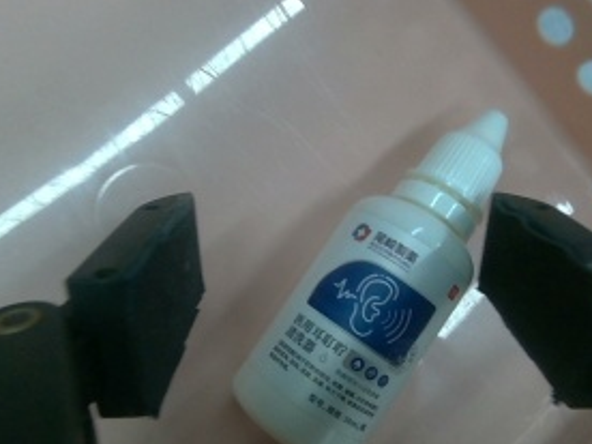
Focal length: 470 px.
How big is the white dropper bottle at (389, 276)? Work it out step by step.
True size ≈ 8.2 cm
Edge pixels: (279, 438), (501, 114)
Size in the image = √((501 - 279)² + (438 - 114)²) = 393 px
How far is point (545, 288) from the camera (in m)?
0.081
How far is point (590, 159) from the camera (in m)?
0.123
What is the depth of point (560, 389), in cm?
8.0
